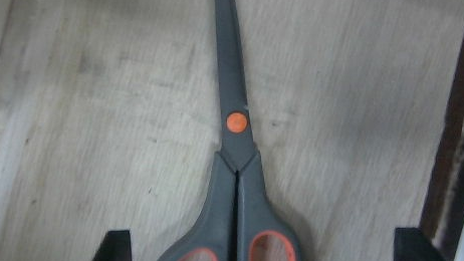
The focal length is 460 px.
- Determine if the end effector, advanced 0.059 metres along its pointing direction, would still be short of the scissors near (237,217). Answer yes or no.
- Yes
- What's the left-right separation from the fingertips to the scissors near (237,217), in m?
- Left: 0.005 metres
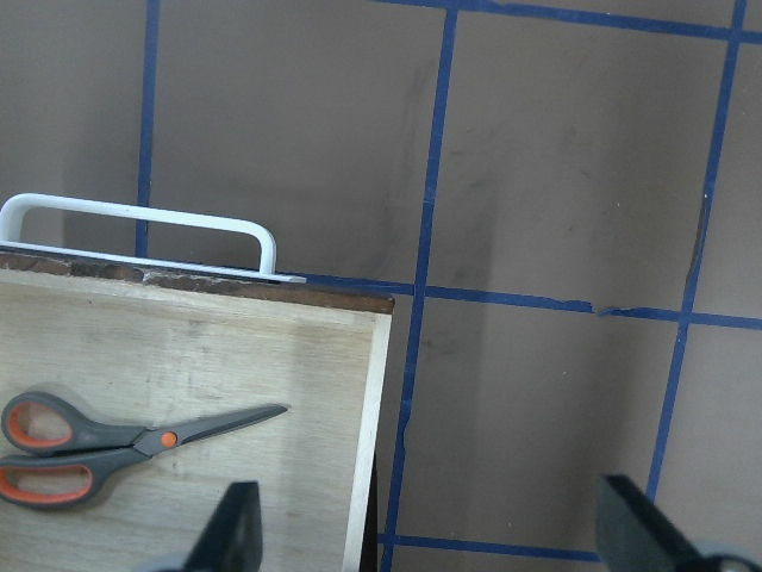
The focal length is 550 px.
- Determine if the end effector, advanced 0.4 metres along its pointing direction, would still be short of the white bar handle near (17,205). Answer yes or no.
- No
- What's the left-right separation from the fingertips to the scissors near (91,449), in m?
- Left: 0.210 metres
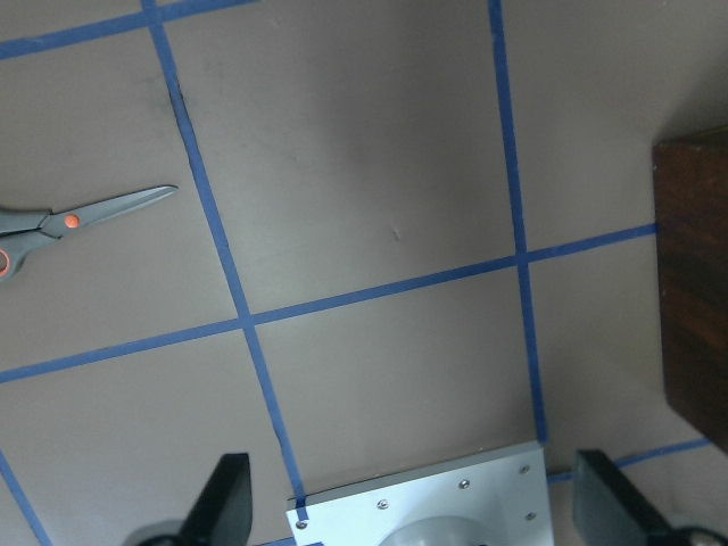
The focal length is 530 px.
- Determine if the end effector, advanced 0.42 metres along its pointing direction, would still be short of the blade near (59,224). Answer yes or no.
- No
- What's the left-right separation from the fingertips to the scissors near (26,232), in m?
- Left: 0.268 metres
